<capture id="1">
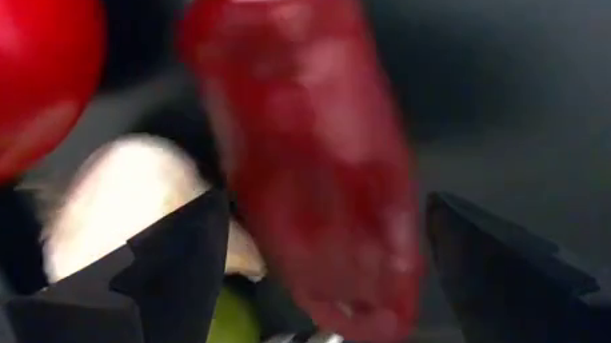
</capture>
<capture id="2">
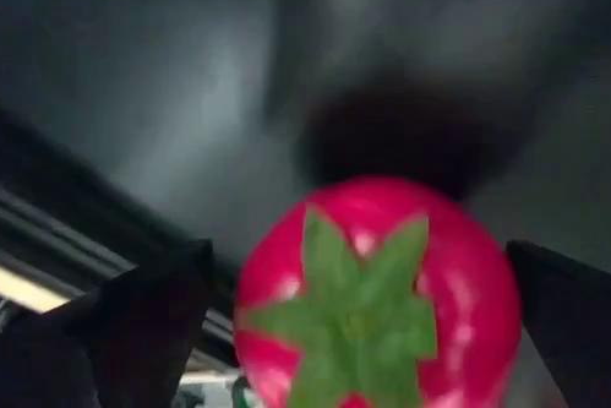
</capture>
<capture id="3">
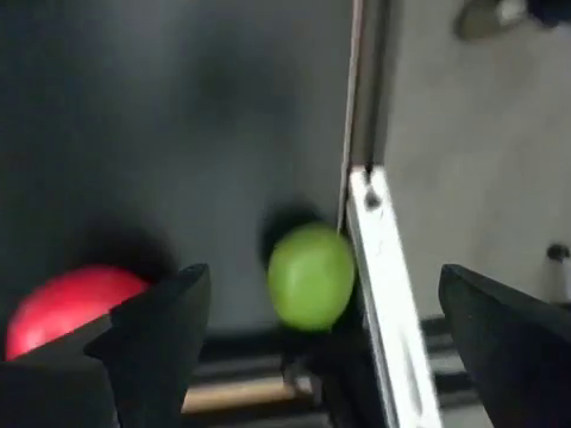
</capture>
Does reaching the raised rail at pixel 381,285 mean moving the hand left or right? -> Right.
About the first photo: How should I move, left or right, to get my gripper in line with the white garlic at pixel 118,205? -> Left.
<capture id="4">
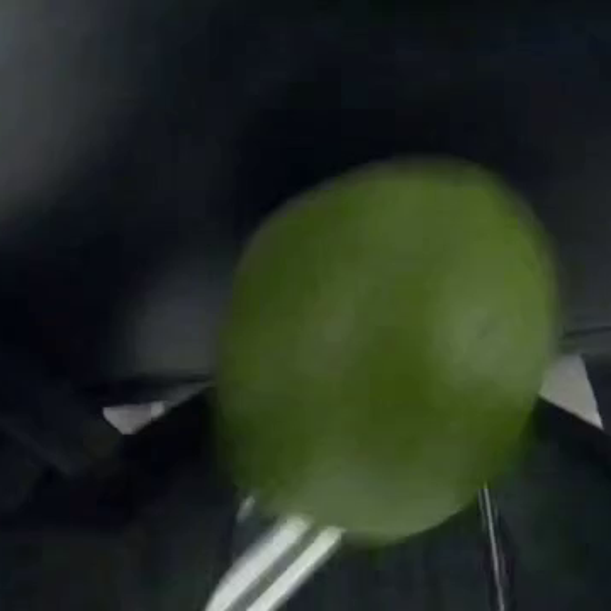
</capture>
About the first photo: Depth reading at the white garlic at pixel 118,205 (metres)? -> Roughly 0.109 m.
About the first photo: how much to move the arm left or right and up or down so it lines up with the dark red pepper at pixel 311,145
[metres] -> 0.006 m left and 0.020 m up.
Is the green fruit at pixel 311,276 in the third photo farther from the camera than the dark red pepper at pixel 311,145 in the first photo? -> Yes.
